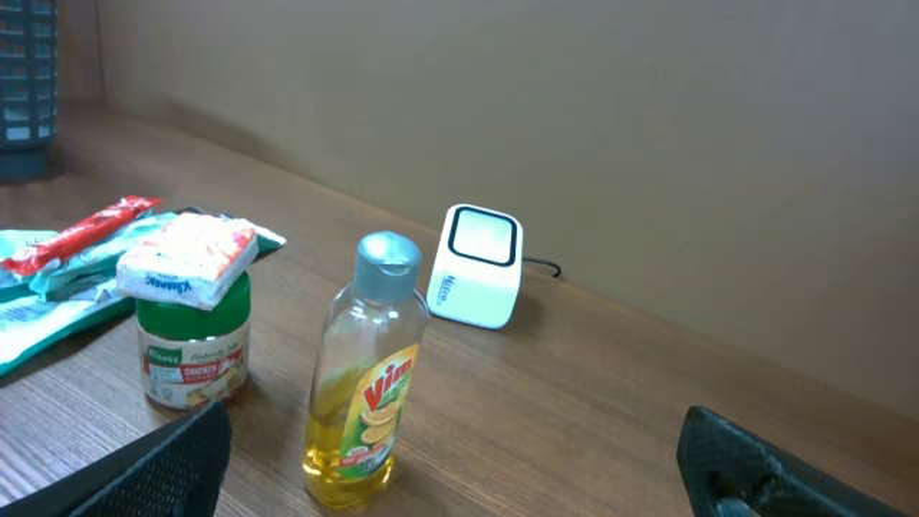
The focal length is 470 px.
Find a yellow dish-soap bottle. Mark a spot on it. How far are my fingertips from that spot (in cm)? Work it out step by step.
Where the fingertips would meet: at (453, 428), depth ≈ 9.5 cm
Yellow dish-soap bottle: at (378, 313), depth ≈ 22.6 cm
Forward = object depth − fingertip depth = 22.6 − 9.5 = 13.1 cm
Right of the fingertips ≈ -3.7 cm
Down from the fingertips ≈ -0.7 cm
Total distance = √(forward² + right² + down²) = √(13.1² + (-3.7)² + (-0.7)²) = 13.6 cm
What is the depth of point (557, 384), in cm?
42.7
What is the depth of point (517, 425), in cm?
36.8
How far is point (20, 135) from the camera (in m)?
0.52
